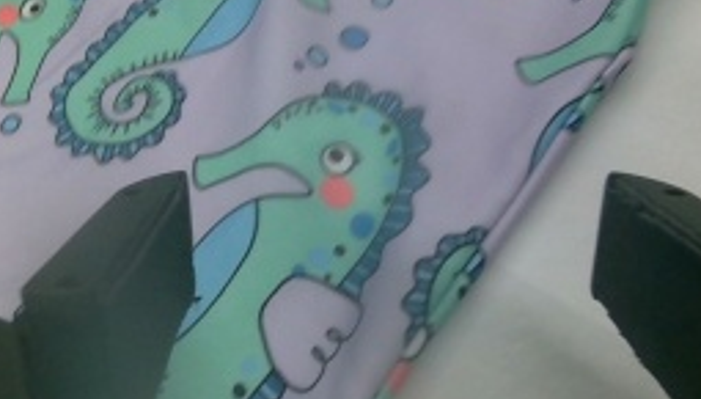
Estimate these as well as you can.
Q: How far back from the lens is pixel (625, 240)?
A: roughly 0.084 meters
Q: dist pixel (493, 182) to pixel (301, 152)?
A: roughly 0.046 meters
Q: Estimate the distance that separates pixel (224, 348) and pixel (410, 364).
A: roughly 0.041 meters
